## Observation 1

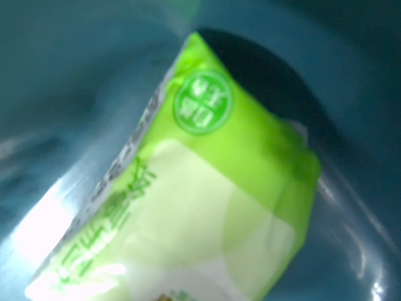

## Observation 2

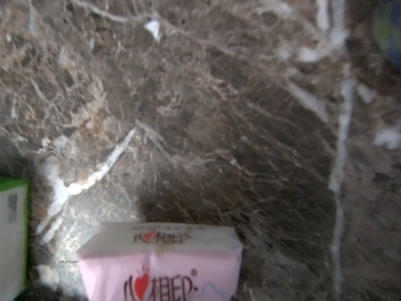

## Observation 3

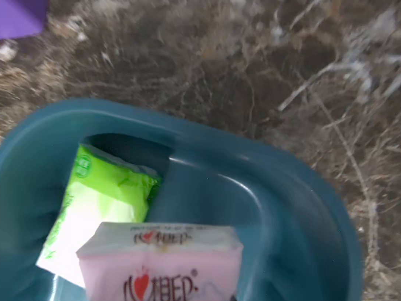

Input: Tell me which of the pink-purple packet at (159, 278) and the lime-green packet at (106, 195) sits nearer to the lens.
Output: Pretty sure it's the pink-purple packet.
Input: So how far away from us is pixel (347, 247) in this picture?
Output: Looks like 10.7 cm.
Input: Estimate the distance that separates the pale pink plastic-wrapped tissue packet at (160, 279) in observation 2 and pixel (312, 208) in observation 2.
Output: Somewhere around 7.0 cm.
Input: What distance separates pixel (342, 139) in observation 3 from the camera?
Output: Looks like 17.4 cm.
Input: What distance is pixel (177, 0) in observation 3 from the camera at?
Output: 16.8 cm or so.
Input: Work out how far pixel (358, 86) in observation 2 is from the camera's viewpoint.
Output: The depth is 10.5 cm.
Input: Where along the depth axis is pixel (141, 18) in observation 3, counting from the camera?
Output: 16.7 cm, roughly.
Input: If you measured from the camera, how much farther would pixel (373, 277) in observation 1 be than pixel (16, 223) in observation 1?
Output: 3.3 cm, approximately.
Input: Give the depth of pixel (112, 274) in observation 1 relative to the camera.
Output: About 5.8 cm from the camera.
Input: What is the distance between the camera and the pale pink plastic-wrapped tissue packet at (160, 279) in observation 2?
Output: It's roughly 6.5 cm from the lens.
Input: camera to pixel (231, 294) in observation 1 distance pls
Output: About 6.2 cm.
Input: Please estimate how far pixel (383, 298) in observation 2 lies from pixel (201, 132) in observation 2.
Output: Roughly 9.5 cm.
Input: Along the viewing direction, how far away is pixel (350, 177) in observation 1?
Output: I'd estimate 10.2 cm.
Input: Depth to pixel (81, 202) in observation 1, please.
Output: It's roughly 8.4 cm from the lens.
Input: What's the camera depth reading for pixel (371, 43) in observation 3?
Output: Roughly 17.6 cm.
